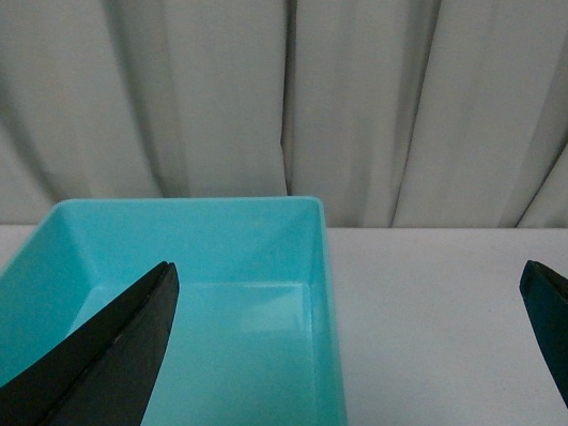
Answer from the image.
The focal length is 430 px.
[request] Distance, please: fingertips to the turquoise bin at (251,359). Answer in inches. Reply in plain English.
[reply] Distance from the fingertips to the turquoise bin at (251,359): 11.9 inches.
